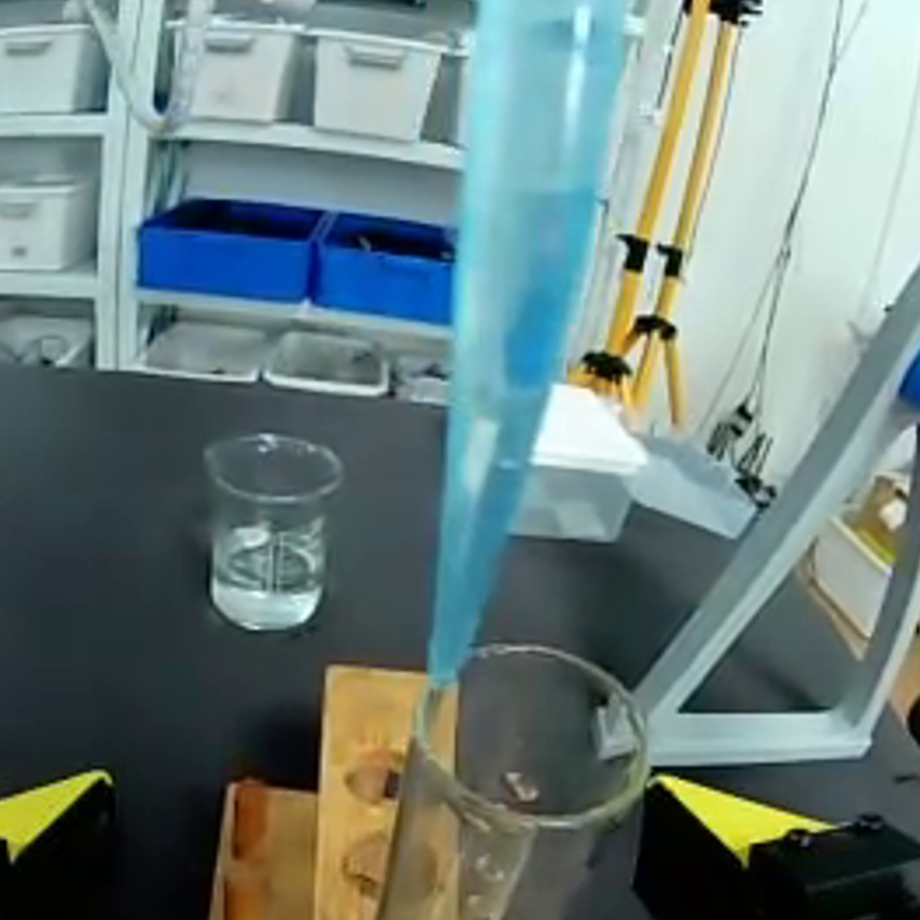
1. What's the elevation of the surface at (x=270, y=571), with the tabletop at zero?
4.0 centimeters
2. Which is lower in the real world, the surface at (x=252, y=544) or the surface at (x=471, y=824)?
The surface at (x=252, y=544)
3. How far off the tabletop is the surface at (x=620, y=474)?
5.2 centimeters
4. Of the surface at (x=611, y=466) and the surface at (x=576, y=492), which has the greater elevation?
The surface at (x=611, y=466)
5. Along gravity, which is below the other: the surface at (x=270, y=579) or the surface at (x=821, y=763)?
The surface at (x=821, y=763)
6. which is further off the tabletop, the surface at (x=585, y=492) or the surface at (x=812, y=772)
The surface at (x=585, y=492)
